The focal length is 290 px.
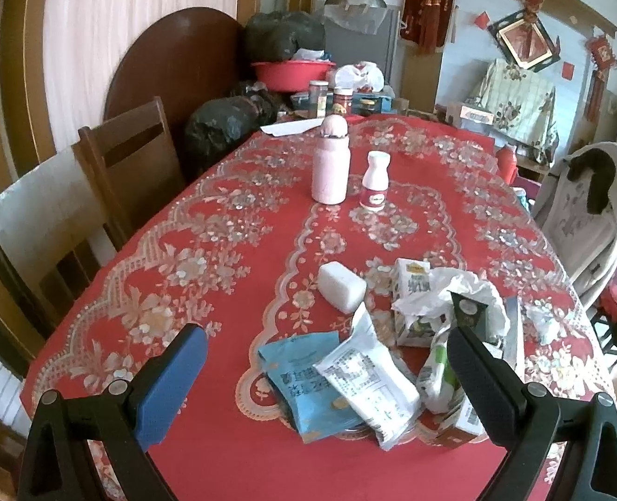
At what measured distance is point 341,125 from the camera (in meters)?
0.46

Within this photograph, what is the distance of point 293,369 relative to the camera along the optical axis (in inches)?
10.15

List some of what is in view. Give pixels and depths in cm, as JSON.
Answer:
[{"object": "white foam block", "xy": [341, 285], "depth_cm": 32.6}, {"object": "red tablecloth", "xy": [248, 235], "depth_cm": 45.9}, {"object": "blue snack packet", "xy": [301, 376], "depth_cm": 25.4}, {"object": "white wrapper", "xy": [368, 387], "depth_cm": 21.5}, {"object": "white bottle", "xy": [374, 181], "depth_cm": 49.6}, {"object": "pink flask", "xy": [329, 162], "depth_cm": 48.7}]

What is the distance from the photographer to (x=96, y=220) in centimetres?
69.5

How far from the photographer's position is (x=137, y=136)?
804 mm

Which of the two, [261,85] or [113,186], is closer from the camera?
[113,186]

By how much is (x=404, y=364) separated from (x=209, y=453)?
0.699ft

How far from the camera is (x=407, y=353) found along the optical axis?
11.58 inches

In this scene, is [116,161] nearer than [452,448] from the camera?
No

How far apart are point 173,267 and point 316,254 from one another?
217 mm

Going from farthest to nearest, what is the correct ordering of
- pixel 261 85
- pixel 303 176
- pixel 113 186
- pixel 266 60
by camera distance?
pixel 261 85 → pixel 266 60 → pixel 113 186 → pixel 303 176

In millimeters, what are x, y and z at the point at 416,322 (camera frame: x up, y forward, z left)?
(-77, 283, -114)

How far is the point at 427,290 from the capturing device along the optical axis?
0.32 m

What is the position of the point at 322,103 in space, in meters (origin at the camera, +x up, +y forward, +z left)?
(0.528, 0.934, -0.044)

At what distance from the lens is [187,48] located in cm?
99.2

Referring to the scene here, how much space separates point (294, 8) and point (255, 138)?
6.814 ft

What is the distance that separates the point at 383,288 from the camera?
0.38 metres

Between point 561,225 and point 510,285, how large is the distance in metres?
0.81
